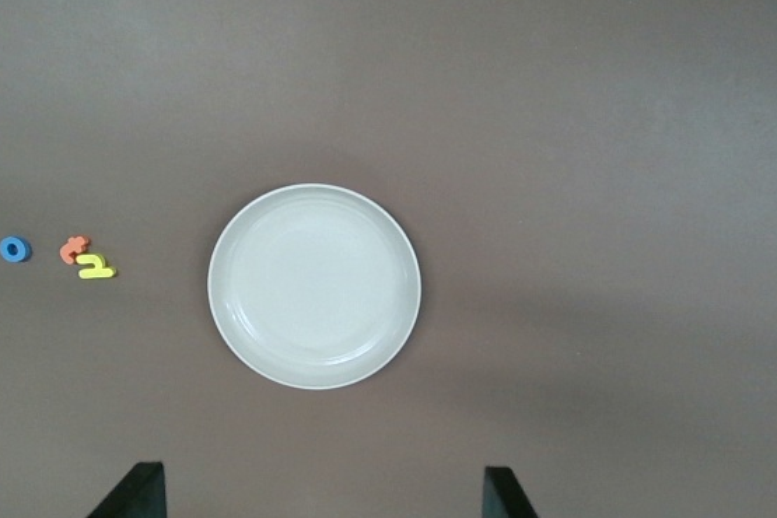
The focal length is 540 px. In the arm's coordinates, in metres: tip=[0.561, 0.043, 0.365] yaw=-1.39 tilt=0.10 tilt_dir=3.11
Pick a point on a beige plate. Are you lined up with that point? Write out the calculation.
Beige plate: pixel (315, 286)
Where the gripper would land: (357, 261)
Gap right in the picture ≈ -0.041 m
Gap up in the picture ≈ -0.023 m
Picture right, in the arm's axes = (cos(yaw), sin(yaw)) = (cos(-1.39), sin(-1.39)) = (0.180, -0.984)
Picture up, in the arm's axes = (-sin(yaw), cos(yaw)) = (0.984, 0.180)
Move = gap right · picture right + gap up · picture up = -0.041 · (0.180, -0.984) + (-0.023) · (0.984, 0.180) = (-0.030, 0.036) m
Target = tip + move = (0.561, 0.043) + (-0.030, 0.036) = (0.531, 0.079) m
Distance to move = √((-0.030)² + 0.036²) = 0.047 m
Lined up (within 0.02 m)? 0.047 ≥ 0.02, so no
